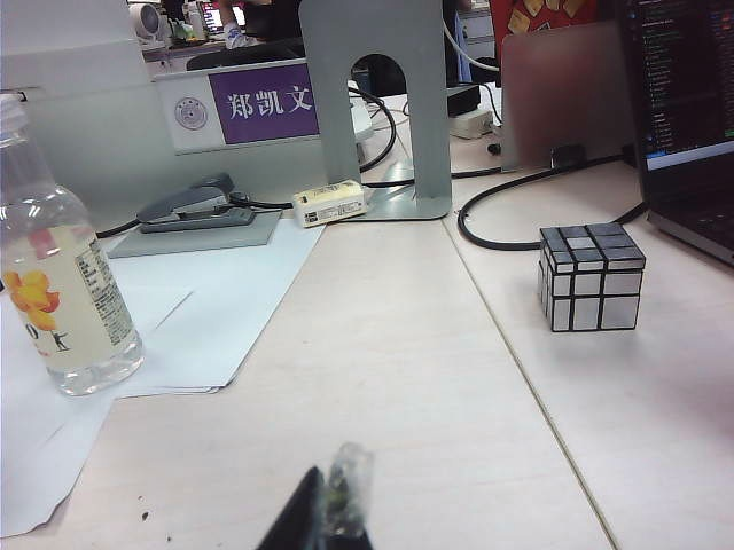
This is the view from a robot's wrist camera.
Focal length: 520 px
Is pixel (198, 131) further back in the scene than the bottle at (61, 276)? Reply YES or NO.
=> YES
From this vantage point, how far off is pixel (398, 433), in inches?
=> 12.2 in
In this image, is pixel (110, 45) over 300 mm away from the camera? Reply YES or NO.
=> YES
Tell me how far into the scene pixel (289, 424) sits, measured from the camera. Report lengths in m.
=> 0.328 m
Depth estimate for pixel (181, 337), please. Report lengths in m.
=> 0.427 m
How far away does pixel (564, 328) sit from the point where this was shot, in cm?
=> 37.6 cm
